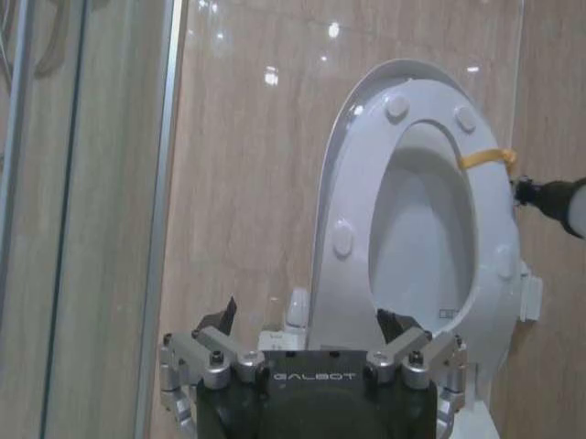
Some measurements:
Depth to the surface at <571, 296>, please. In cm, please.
It's roughly 70.7 cm from the lens.
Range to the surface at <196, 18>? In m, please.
About 0.887 m.
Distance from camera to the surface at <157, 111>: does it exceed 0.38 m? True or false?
True
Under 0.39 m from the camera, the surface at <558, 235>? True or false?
False
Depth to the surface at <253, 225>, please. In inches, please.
It's 33.2 in away.
